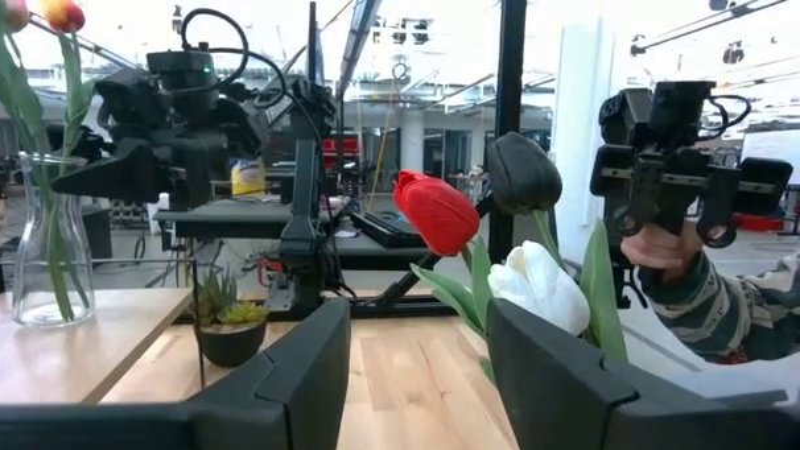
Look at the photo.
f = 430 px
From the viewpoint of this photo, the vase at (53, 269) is 14.1 inches away.
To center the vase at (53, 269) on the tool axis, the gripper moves 11.4 inches left and 3.5 inches down.
